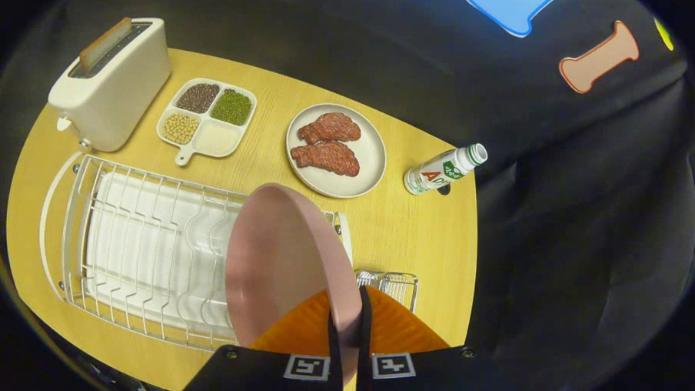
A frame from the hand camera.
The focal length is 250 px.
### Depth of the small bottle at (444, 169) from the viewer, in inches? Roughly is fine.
Maybe 17 inches.

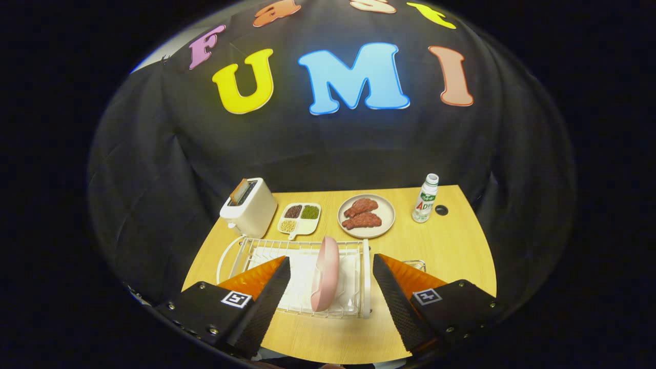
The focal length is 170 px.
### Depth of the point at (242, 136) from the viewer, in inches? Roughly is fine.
Maybe 24 inches.

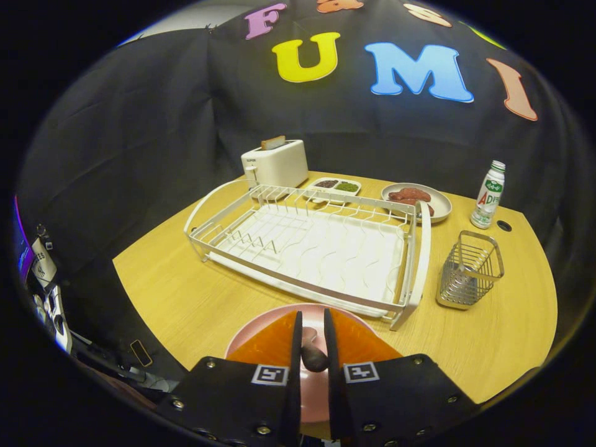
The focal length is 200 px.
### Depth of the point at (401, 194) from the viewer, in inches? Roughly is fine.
Maybe 21 inches.

